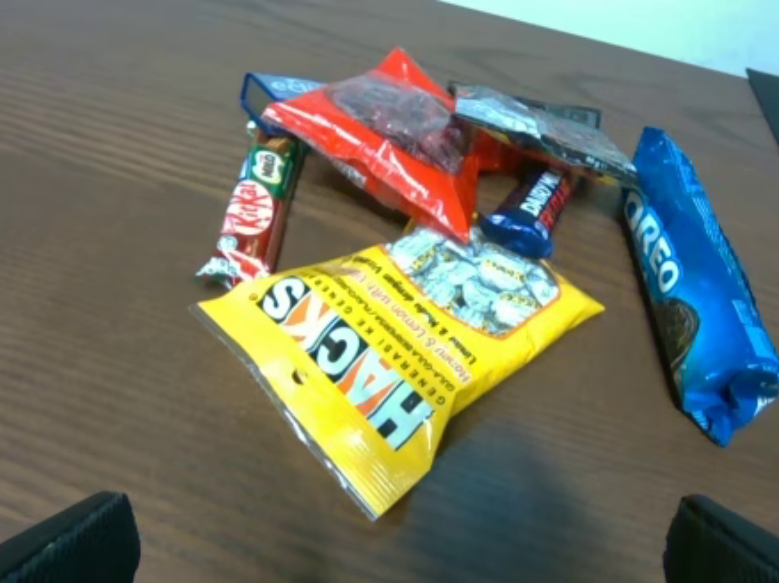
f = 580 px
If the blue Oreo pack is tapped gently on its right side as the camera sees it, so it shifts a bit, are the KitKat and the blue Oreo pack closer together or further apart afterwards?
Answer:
closer together
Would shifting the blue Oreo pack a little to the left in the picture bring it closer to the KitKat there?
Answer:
yes
